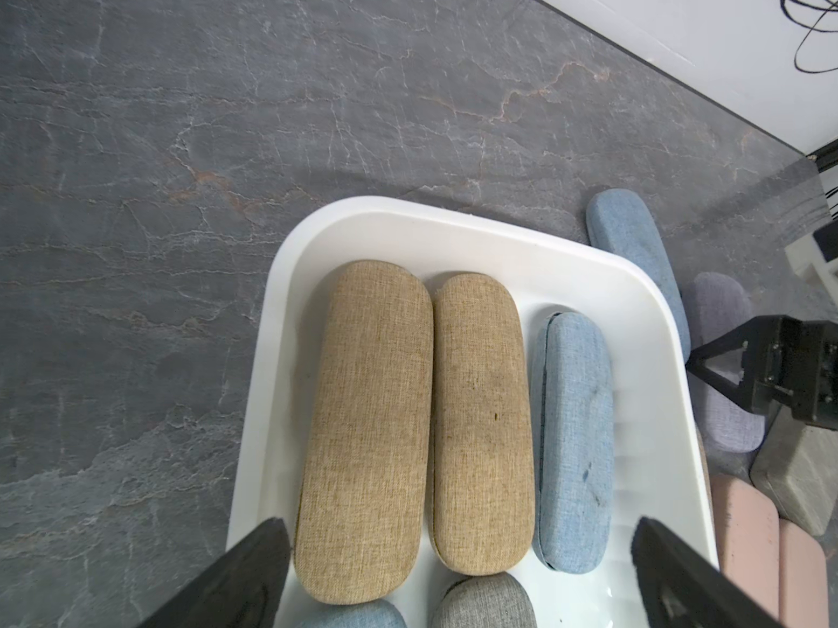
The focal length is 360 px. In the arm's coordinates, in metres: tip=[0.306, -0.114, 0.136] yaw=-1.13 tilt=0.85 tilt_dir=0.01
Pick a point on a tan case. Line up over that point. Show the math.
Tan case: pixel (362, 426)
Spot straight below the gripper: (381, 489)
Gap right in the picture ≈ -0.011 m
Gap up in the picture ≈ 0.027 m
Picture right, in the arm's axes = (cos(yaw), sin(yaw)) = (cos(-1.13), sin(-1.13)) = (0.427, -0.904)
Picture up, in the arm's axes = (-sin(yaw), cos(yaw)) = (0.904, 0.427)
Move = gap right × picture right + gap up × picture up = -0.011 × (0.427, -0.904) + 0.027 × (0.904, 0.427) = (0.020, 0.021) m
Target = tip + move = (0.306, -0.114) + (0.020, 0.021) = (0.326, -0.093) m
Length of the move = √(0.020² + 0.021²) = 0.029 m
Already lined up (within 0.02 m)? 0.029 ≥ 0.02, so no
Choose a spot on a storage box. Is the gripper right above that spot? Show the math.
Storage box: pixel (660, 335)
Spot straight below the gripper: (381, 489)
Gap right in the picture ≈ 0.177 m
Gap up in the picture ≈ 0.083 m
Picture right, in the arm's axes = (cos(yaw), sin(yaw)) = (cos(-1.13), sin(-1.13)) = (0.427, -0.904)
Picture up, in the arm's axes = (-sin(yaw), cos(yaw)) = (0.904, 0.427)
Move = gap right × picture right + gap up × picture up = 0.177 × (0.427, -0.904) + 0.083 × (0.904, 0.427) = (0.151, -0.125) m
Target = tip + move = (0.306, -0.114) + (0.151, -0.125) = (0.457, -0.239) m
Length of the move = √(0.151² + (-0.125)²) = 0.196 m
Lined up (within 0.02 m)? 0.196 ≥ 0.02, so no
